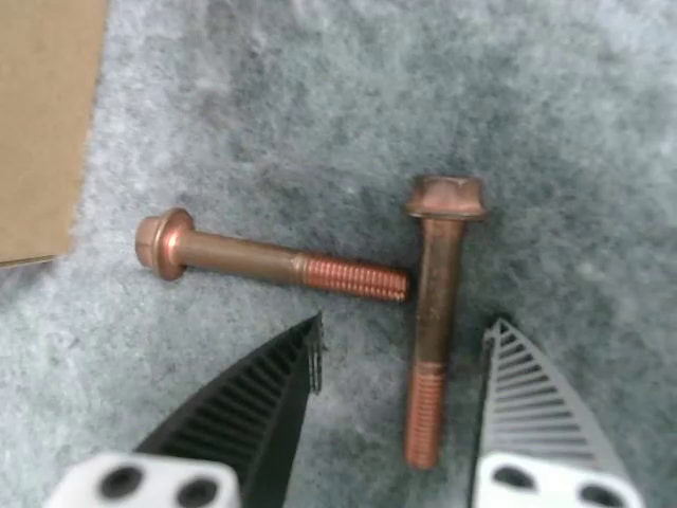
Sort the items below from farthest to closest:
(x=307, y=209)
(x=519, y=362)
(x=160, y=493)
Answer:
(x=307, y=209) → (x=519, y=362) → (x=160, y=493)

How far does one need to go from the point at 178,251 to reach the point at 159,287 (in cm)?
1.8

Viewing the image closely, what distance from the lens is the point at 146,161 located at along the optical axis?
143mm

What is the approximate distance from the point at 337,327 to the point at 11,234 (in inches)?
3.83

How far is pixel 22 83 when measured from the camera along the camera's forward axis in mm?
130

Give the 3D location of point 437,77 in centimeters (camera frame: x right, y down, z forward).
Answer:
(2.5, -4.5, 12.1)

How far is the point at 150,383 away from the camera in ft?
0.49

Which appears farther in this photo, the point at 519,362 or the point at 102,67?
the point at 102,67

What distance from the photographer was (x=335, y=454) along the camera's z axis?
0.14m

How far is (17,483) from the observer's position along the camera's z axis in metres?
0.17

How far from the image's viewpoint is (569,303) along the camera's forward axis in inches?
4.70

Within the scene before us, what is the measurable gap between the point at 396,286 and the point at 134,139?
89 millimetres

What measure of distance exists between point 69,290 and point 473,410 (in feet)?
0.42

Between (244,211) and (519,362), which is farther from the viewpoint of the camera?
(244,211)

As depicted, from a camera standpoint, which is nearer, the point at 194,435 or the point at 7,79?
the point at 194,435

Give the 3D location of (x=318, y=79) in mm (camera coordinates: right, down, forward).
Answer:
(-5, -47, 128)

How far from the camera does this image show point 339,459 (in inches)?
5.40

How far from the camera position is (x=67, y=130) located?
0.14 meters

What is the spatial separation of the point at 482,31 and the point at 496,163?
0.106 feet

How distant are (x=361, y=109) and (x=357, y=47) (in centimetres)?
1.6

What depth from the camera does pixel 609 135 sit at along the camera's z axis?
11.4cm

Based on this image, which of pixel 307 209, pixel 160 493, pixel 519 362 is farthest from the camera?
pixel 307 209

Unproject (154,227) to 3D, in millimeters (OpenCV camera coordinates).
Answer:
(-51, -8, 133)
